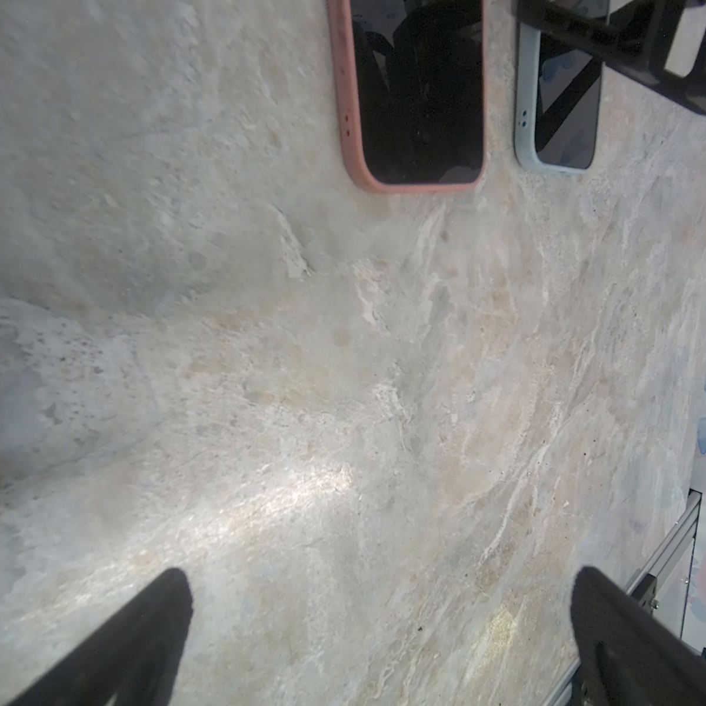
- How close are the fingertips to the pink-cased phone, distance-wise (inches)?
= 5
